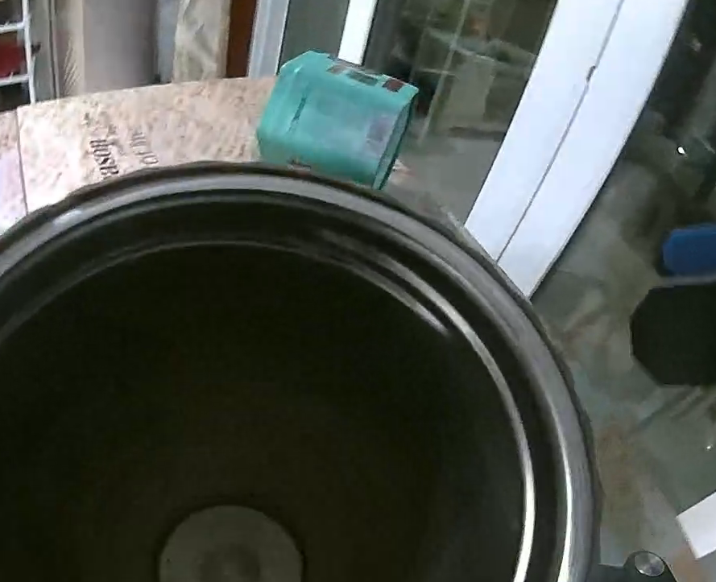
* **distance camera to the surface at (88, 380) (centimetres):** 7.9
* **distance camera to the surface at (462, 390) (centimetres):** 8.5
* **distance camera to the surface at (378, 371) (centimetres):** 9.7
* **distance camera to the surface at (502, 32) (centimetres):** 193.7
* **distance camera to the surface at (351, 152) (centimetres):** 33.6
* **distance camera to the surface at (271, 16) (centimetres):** 137.8
